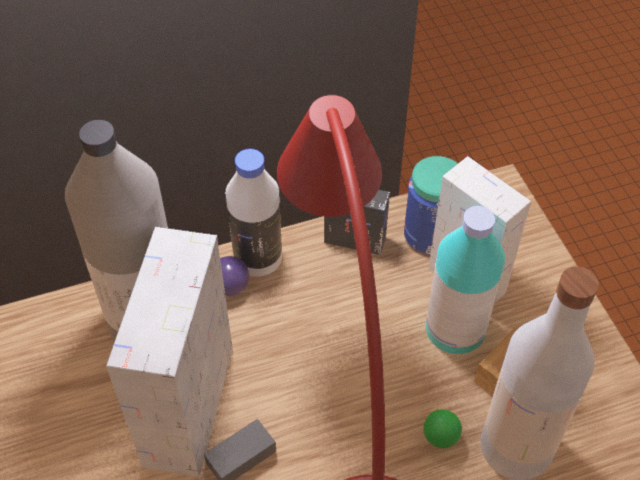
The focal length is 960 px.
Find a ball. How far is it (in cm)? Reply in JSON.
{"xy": [234, 275], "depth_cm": 108.1}
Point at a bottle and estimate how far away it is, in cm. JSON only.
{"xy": [541, 382], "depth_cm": 82.8}
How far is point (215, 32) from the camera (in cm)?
134.4
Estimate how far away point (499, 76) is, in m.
2.278
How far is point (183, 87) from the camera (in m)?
1.402
